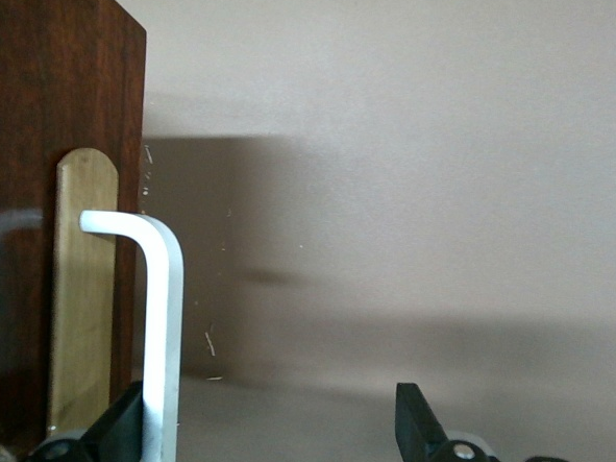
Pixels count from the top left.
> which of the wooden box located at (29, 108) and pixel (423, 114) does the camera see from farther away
Pixel (423, 114)
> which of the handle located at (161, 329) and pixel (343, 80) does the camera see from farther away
Pixel (343, 80)
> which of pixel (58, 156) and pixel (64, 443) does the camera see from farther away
Pixel (58, 156)
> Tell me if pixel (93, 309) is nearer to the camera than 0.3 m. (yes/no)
Yes
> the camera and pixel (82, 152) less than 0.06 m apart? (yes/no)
No
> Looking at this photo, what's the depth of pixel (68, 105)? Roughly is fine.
About 0.14 m
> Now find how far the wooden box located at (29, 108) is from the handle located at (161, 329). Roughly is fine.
About 0.08 m
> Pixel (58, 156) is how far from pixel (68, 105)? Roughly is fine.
About 0.02 m
